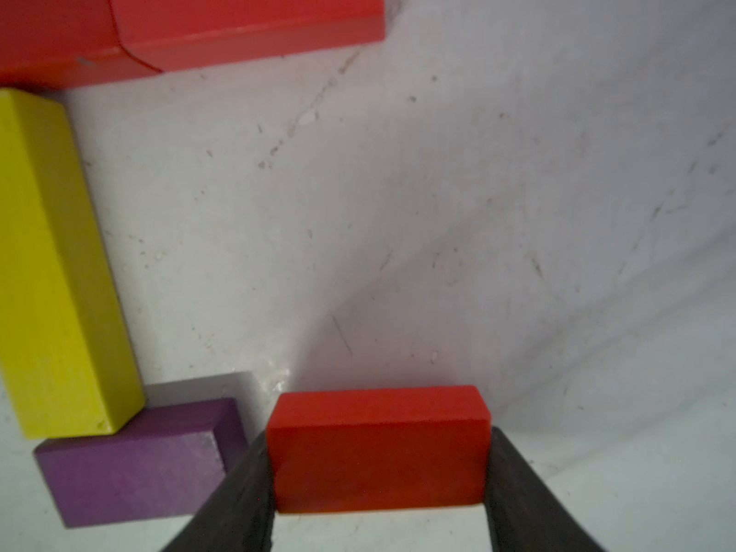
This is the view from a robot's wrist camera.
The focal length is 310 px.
estimated depth of the red block @ [378, 426]:
8.4 cm.
camera range to the purple block @ [131, 464]:
9.8 cm.
Euclidean distance the red block @ [378, 426] to the purple block @ [131, 464]:
7.8 cm.
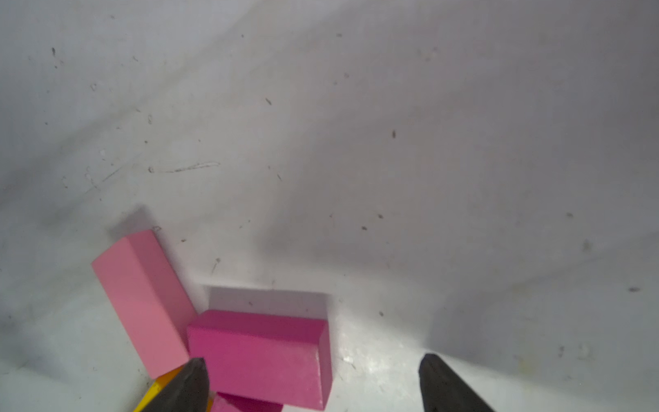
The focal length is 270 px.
estimated depth of the point at [408, 116]:
9.8 cm.
camera range to the magenta block @ [260, 357]:
10.6 cm.
Euclidean distance the magenta block @ [260, 357] to the point at [408, 116]:
10.1 cm.
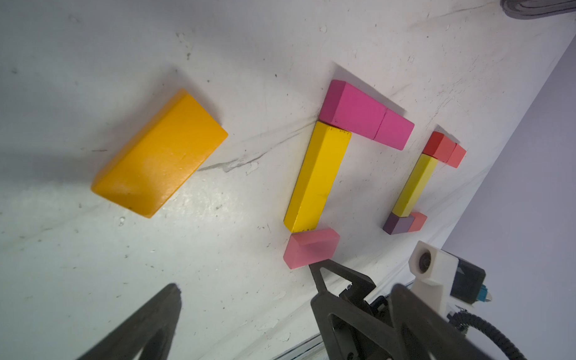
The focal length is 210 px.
estimated depth of the pink block @ [312, 248]:
20.7 cm.
camera range to the point at [479, 256]:
60.2 cm.
Euclidean distance the orange block @ [160, 154] to the pink block @ [312, 248]:
15.5 cm.
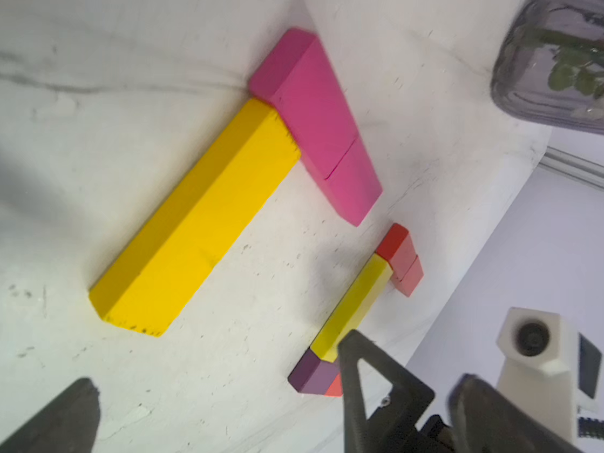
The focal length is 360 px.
estimated depth of the long yellow block @ [194, 217]:
12.7 cm.
camera range to the point at [430, 205]:
35.4 cm.
Euclidean distance the point at [38, 299] to the point at [577, 205]:
83.2 cm.
